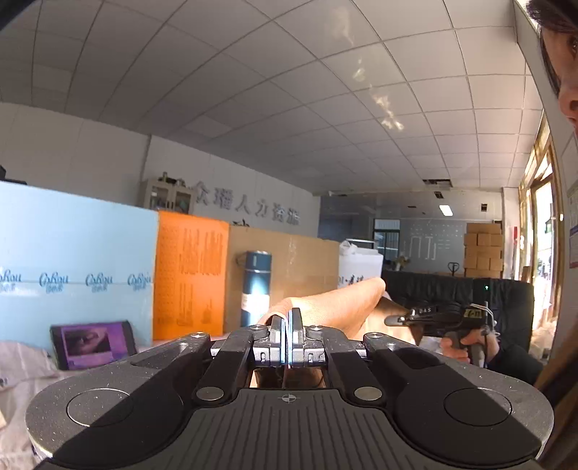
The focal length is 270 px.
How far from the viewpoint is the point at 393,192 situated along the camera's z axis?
5650 mm

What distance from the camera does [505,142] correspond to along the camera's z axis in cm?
246.9

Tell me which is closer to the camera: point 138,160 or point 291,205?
point 138,160

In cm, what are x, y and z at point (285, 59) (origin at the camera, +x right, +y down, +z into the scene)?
(-3.7, -167.3, 195.7)

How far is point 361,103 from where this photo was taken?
2546mm

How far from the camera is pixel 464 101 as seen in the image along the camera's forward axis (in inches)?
79.42

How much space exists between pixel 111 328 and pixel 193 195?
13.033ft

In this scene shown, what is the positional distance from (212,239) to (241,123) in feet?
10.48

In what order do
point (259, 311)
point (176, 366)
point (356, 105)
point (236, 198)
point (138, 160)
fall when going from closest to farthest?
point (176, 366)
point (259, 311)
point (356, 105)
point (138, 160)
point (236, 198)

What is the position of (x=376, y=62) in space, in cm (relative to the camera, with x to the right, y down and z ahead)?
(74.9, -160.2, 183.3)

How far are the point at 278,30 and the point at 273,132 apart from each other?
6.411 ft

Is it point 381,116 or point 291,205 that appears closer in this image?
point 381,116

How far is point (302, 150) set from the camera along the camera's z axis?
4.10m

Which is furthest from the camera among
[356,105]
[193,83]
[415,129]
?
[415,129]

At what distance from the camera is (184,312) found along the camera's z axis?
1.913ft

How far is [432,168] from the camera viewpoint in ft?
13.01

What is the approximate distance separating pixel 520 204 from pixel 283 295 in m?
5.20

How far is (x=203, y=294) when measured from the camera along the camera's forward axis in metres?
0.62

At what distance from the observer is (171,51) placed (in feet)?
5.79

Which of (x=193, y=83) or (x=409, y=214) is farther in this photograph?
(x=409, y=214)

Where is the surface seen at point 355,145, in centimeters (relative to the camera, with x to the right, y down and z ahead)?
(95.6, -151.0, 365.0)

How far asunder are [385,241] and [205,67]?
5354 millimetres

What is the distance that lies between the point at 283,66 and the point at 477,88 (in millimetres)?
1864
